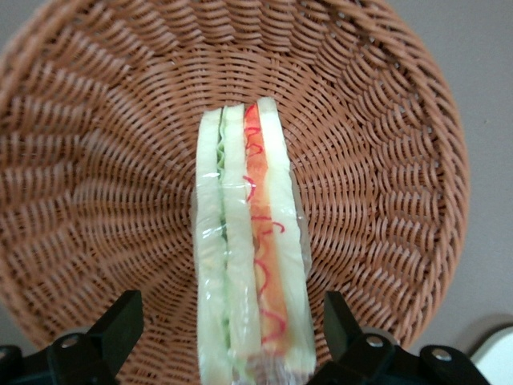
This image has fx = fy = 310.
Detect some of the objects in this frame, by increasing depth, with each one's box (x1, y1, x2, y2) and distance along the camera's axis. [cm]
wrapped sandwich: [193, 98, 316, 385]; 12.4 cm
brown wicker basket: [0, 0, 469, 384]; 21.2 cm

